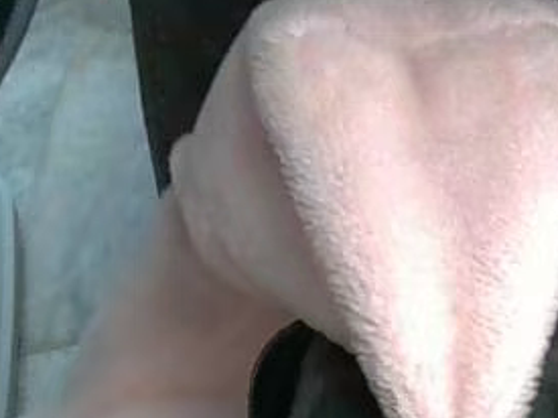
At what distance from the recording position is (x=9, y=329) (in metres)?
0.455

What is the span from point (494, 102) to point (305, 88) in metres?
0.018

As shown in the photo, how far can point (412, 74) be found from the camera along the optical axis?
81mm

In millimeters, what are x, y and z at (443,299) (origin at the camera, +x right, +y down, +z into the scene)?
(14, 7, 66)

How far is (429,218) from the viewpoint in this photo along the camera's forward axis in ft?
0.233

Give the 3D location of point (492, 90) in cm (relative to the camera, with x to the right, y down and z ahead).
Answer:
(2.1, -1.1, 7.9)

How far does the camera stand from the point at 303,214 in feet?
0.236

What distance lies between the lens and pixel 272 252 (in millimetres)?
80

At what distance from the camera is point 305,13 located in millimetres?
83

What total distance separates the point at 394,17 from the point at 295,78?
0.016 m

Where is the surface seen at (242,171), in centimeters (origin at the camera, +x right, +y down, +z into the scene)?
(-0.3, -0.4, 8.3)

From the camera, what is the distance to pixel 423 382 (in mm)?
63

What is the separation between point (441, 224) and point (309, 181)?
0.012 m

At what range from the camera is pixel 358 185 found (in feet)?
0.234

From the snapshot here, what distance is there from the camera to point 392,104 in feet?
0.254
